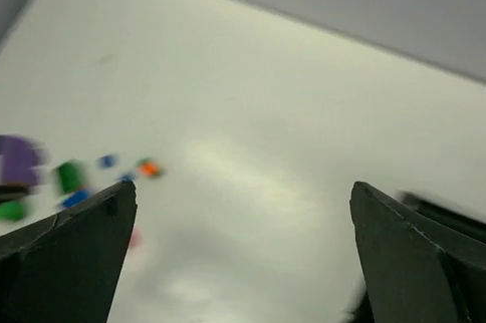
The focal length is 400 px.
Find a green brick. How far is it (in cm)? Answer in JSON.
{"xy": [70, 182], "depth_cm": 57.7}
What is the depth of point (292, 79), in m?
0.534
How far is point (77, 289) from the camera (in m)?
0.101
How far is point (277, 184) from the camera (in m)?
0.499
